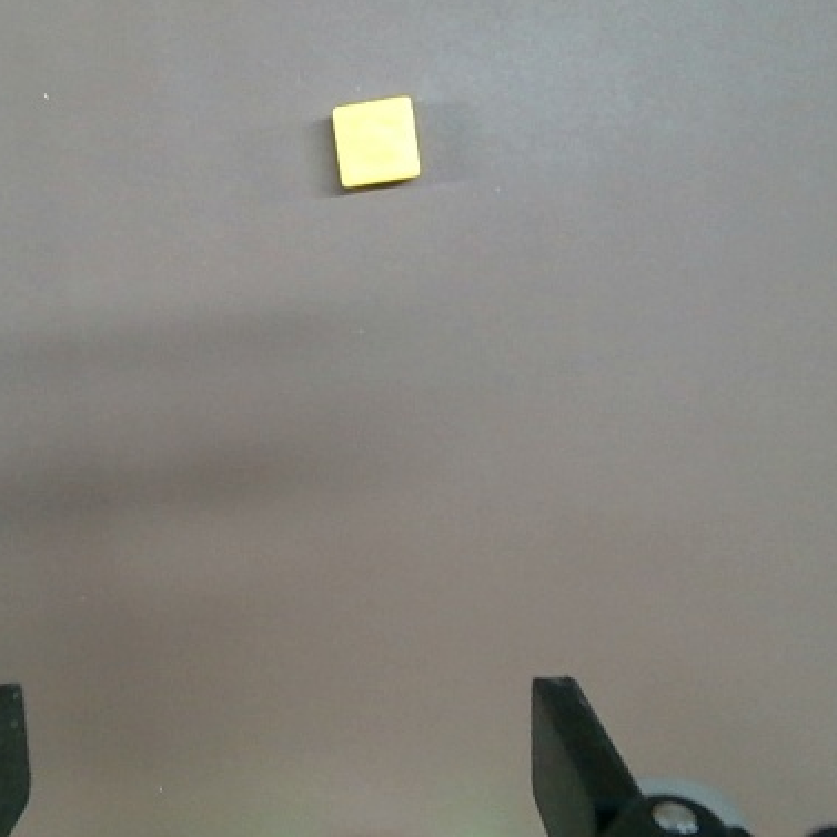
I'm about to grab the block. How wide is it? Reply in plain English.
Approximately 2.2 in.
